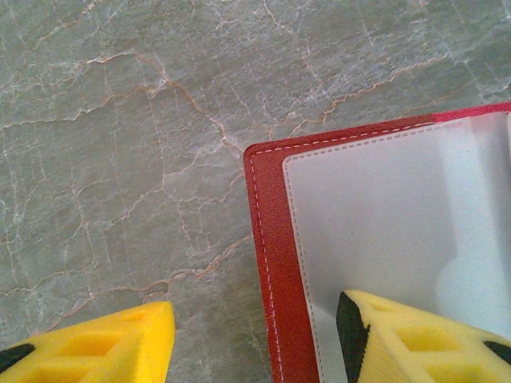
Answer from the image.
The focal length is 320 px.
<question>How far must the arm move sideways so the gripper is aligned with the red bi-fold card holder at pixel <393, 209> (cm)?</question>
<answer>4.0 cm to the right</answer>
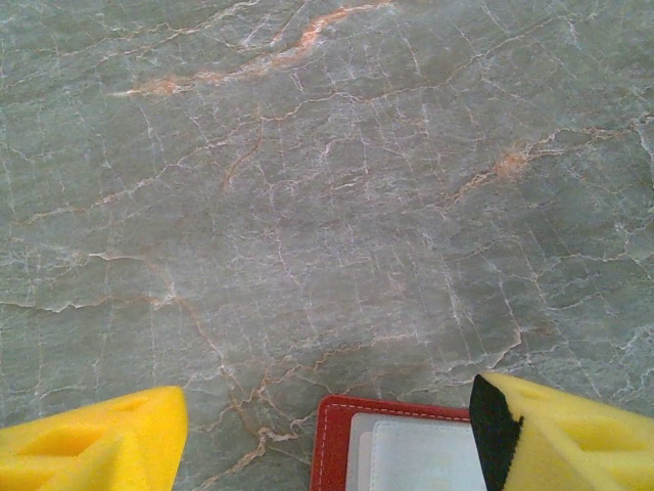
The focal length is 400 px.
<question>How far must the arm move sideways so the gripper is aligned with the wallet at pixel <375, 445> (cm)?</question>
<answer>1.7 cm to the right</answer>
